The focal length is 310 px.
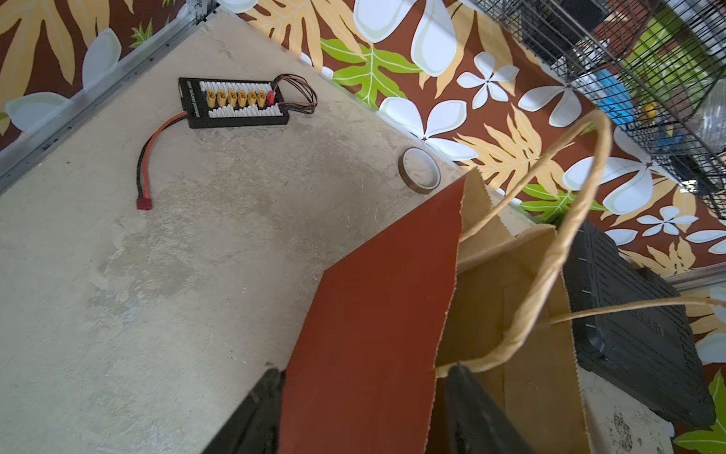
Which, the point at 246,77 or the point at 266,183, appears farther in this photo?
the point at 246,77

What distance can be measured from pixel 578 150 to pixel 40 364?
790 millimetres

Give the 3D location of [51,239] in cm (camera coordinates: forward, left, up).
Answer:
(31.4, 30.3, -1.0)

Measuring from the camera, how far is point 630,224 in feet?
2.244

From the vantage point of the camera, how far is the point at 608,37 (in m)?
0.424

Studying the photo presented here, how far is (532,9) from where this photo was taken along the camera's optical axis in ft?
1.023

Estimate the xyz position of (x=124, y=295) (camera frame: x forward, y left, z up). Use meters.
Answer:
(0.324, 0.239, -0.063)

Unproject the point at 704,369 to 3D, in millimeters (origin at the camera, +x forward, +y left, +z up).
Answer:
(681, -750, -291)

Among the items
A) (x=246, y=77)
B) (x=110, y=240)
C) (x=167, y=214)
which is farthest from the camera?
(x=246, y=77)

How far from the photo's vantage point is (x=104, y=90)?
43.3cm

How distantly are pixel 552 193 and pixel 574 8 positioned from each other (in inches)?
17.79

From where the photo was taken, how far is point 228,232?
392 millimetres

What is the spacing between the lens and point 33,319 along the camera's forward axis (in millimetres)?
289

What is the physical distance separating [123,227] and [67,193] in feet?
0.198

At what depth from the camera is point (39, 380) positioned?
279 mm

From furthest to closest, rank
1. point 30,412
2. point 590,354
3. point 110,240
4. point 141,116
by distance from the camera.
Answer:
point 590,354 → point 141,116 → point 110,240 → point 30,412

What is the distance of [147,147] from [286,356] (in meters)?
0.285

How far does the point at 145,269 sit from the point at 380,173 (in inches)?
14.02

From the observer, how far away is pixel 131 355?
1.019 feet

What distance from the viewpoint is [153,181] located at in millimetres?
374

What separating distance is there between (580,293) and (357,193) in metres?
0.442

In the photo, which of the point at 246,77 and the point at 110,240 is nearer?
the point at 110,240

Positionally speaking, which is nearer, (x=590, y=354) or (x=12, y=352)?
(x=12, y=352)
